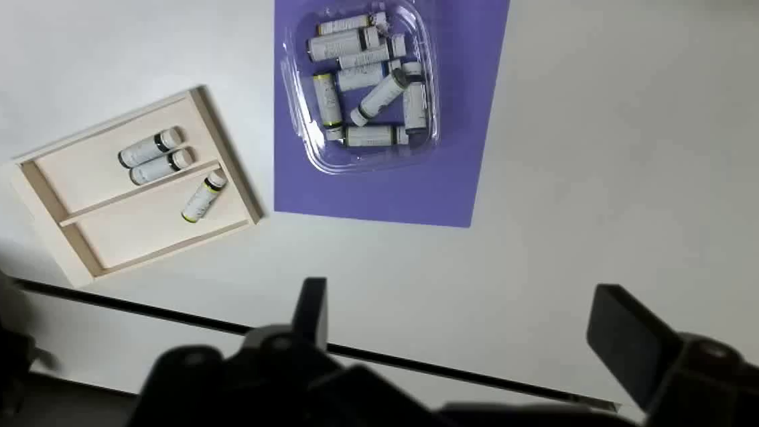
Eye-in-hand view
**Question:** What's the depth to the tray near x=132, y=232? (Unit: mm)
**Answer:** Approx. 669 millimeters

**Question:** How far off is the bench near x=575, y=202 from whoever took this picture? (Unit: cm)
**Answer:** Approx. 62.6 centimeters

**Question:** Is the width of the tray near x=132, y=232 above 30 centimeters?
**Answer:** No

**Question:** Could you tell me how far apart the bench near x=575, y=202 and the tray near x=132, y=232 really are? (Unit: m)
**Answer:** Approx. 0.586 meters

